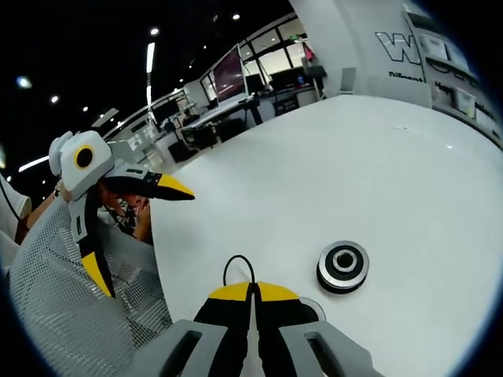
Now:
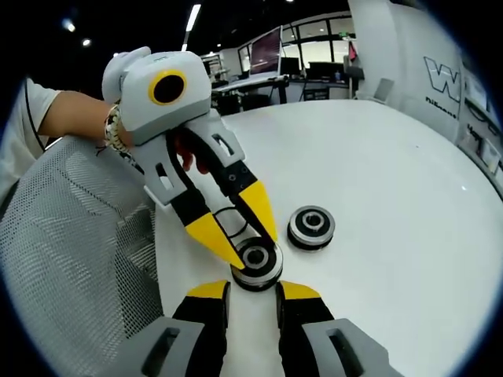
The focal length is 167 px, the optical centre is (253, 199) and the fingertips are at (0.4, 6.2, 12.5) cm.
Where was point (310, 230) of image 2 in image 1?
[345, 273]
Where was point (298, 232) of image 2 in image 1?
[332, 279]
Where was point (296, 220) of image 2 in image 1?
[326, 265]
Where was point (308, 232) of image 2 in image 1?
[343, 275]
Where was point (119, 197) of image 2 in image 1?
[117, 263]
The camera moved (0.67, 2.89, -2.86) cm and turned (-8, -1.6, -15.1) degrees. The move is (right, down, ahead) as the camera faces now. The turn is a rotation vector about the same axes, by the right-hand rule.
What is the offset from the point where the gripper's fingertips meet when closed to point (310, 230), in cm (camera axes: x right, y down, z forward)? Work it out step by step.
In image 1: (345, 273)
Lens distortion: too large to triangulate
Depth ≈ 13.4 cm
Right of the camera ≈ 4.8 cm
Down from the camera ≈ 2.6 cm
Offset = (right, down, depth) - fingertips = (4.8, 2.6, 13.4) - (0.4, 6.2, 12.5) = (4.4, -3.6, 0.9) cm
Is that point where the fingertips would close? no
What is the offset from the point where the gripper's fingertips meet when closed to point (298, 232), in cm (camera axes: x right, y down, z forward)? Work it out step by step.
In image 1: (332, 279)
Lens distortion: too large to triangulate
Depth ≈ 13.6 cm
Right of the camera = (x - centre x) × depth / focal length = (298 - 253) × 13.6 / 167 = 3.7 cm
Down from the camera = (y - centre y) × depth / focal length = (232 - 199) × 13.6 / 167 = 2.7 cm
Offset = (right, down, depth) - fingertips = (3.7, 2.7, 13.6) - (0.4, 6.2, 12.5) = (3.3, -3.5, 1.1) cm
Is that point where the fingertips would close? no
